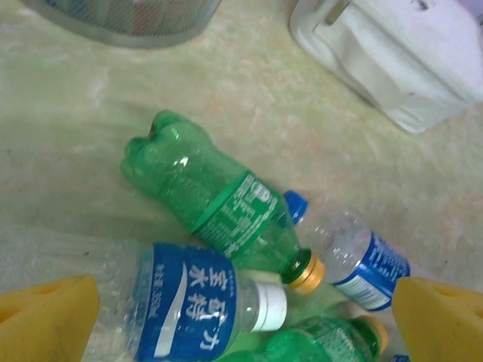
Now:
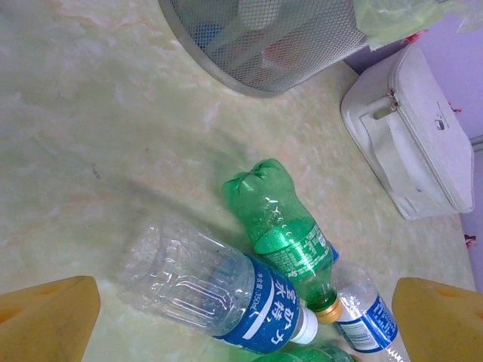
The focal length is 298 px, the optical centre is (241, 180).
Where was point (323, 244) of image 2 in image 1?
[265, 198]
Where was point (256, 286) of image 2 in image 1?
[154, 283]
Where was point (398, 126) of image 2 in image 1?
[359, 23]
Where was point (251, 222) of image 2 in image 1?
[166, 199]
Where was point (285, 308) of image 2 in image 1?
[209, 300]
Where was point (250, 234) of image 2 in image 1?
[176, 215]
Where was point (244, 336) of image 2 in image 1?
[156, 354]
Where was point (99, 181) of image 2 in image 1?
out of view
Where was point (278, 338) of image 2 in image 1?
[212, 341]
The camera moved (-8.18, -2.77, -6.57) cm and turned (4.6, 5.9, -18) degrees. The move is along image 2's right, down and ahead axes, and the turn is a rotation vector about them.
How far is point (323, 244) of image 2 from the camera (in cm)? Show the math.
In image 1: (265, 198)
Lens distortion: small
Corrected for the turn = (265, 198) rotated by (-4.6, -5.9, 18) degrees = (224, 224)
Parallax in x = 224 - 323 = -99 px
Pixels from centre = 224 - 241 = -17 px
Depth = (focal length * move right - pixels from centre * move ahead) / parallax = (298 * (-8.18) - (-17) * (-6.57)) / (-99) = (-2437.64 - 111.69) / (-99) = -2549.33 / (-99) = 25.8 cm
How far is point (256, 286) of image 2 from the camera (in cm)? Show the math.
In image 1: (154, 283)
Lens distortion: small
Corrected for the turn = (154, 283) rotated by (-4.6, -5.9, 18) degrees = (83, 276)
Parallax in x = 83 - 256 = -173 px
Pixels from centre = 83 - 241 = -158 px
Depth = (focal length * move right - pixels from centre * move ahead) / parallax = (298 * (-8.18) - (-158) * (-6.57)) / (-173) = (-2437.64 - 1038.06) / (-173) = -3475.7 / (-173) = 20.1 cm
